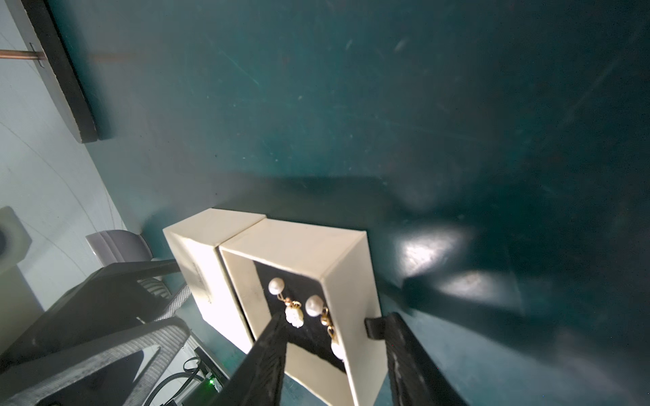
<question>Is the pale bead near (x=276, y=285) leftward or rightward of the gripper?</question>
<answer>Left</answer>
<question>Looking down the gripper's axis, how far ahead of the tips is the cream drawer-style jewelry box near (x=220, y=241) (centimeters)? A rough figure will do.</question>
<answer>~4 centimeters</answer>
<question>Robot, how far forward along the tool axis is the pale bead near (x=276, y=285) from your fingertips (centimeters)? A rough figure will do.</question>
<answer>~3 centimeters</answer>
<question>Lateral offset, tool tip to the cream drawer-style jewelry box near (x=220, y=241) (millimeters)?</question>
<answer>61 millimeters to the left</answer>
